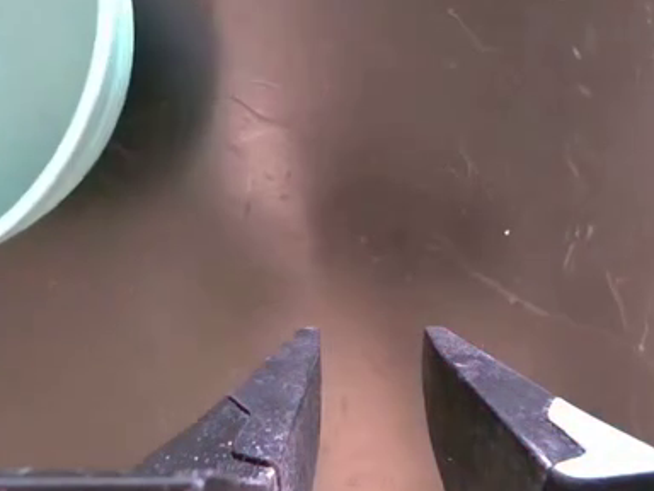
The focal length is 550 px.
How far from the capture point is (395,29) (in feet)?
0.666

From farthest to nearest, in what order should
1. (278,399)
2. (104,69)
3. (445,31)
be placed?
(445,31) > (104,69) > (278,399)

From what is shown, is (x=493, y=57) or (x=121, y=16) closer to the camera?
(x=121, y=16)

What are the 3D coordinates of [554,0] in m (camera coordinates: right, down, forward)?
(0.081, -0.087, 0.200)

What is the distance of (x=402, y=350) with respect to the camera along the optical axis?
21.5 centimetres

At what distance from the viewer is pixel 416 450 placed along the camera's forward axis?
22.0cm

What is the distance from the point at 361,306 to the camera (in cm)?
21.3

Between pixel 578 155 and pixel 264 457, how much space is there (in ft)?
0.608

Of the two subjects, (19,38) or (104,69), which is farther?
(19,38)

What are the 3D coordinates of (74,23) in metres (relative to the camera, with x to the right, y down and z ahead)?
(-0.090, -0.079, 0.201)

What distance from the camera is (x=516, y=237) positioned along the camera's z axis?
0.209 metres

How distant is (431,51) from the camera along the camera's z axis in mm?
203

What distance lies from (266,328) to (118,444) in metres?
0.079

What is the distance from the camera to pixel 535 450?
0.061 meters

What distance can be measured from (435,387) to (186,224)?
14.1 cm

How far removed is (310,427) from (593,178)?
0.167 m

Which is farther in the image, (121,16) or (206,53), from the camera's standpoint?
(206,53)

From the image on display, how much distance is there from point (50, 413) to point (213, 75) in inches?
5.88

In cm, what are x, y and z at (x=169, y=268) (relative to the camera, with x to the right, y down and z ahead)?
(-6.1, 0.9, 21.5)

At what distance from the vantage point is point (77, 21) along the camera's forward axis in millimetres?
200

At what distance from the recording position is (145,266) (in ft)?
0.706

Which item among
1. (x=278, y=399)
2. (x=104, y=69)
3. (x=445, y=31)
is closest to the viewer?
(x=278, y=399)

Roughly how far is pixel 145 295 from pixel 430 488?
0.454 feet
